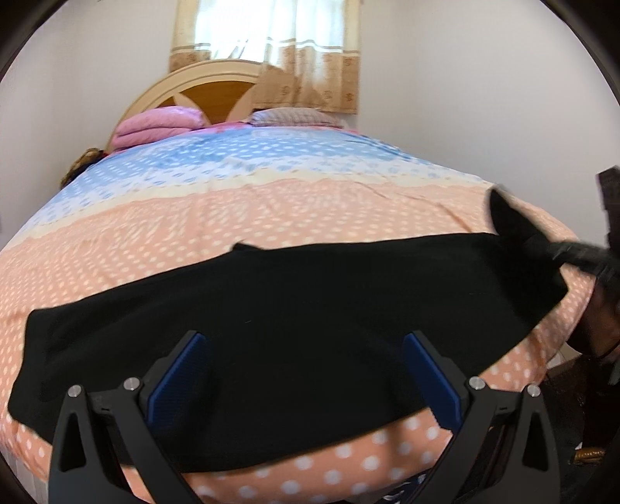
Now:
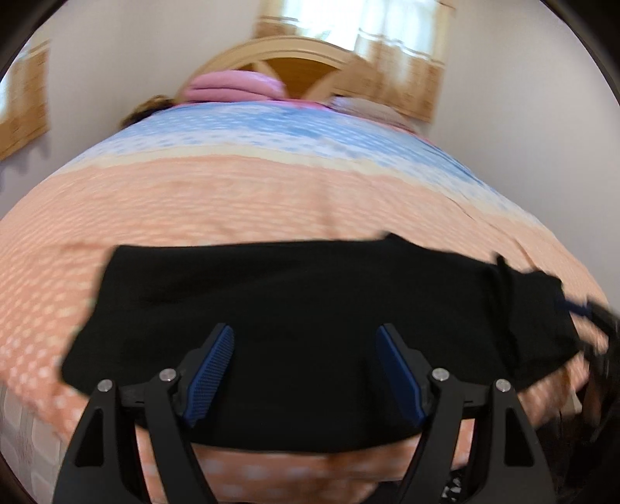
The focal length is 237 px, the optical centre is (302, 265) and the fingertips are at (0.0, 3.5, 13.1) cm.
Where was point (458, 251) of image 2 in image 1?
[348, 237]
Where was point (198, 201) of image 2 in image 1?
[96, 256]
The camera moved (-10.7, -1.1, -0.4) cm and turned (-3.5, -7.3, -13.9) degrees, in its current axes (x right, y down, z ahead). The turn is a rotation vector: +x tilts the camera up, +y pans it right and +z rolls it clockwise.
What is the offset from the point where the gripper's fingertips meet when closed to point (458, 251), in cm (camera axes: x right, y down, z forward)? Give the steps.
Same point in image 1: (348, 237)
Lens distortion: too large to triangulate
Depth ≈ 25.6 cm
Right of the camera ≈ 19.9 cm
Down from the camera ≈ -1.8 cm
Offset = (right, down, depth) − fingertips = (19.9, -1.8, 25.6) − (0.0, 3.5, 13.1) = (19.9, -5.3, 12.5) cm
Between the fingers? no
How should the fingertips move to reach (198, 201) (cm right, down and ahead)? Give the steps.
Same point in image 1: (96, 256)
Lens distortion: too large to triangulate
Depth ≈ 27.2 cm
Right of the camera ≈ -13.1 cm
Down from the camera ≈ -8.1 cm
Offset = (right, down, depth) − fingertips = (-13.1, -8.1, 27.2) − (0.0, 3.5, 13.1) = (-13.1, -11.6, 14.1) cm
Between the fingers? no
